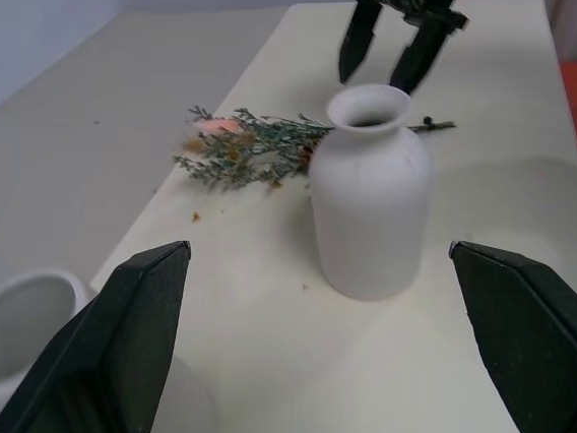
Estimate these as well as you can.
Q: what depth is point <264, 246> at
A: 32.9 cm.
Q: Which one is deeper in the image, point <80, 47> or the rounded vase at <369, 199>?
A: Point <80, 47>.
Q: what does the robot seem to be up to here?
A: probably arranging flowers in a vase
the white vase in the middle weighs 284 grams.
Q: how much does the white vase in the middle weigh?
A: it weighs 284 grams.
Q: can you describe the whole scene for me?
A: a white vase with a narrow neck stands on a pale tabletop, with a bunch of greenery and flowers lying behind it. another white container is partly in view at the lower left. dark gripper fingers show at both sides, and another dark gripper reaches in from the top.
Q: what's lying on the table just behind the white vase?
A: a small bunch of dried-looking flowers with green stems is lying behind it.
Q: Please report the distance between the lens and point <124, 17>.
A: 80.6 cm.
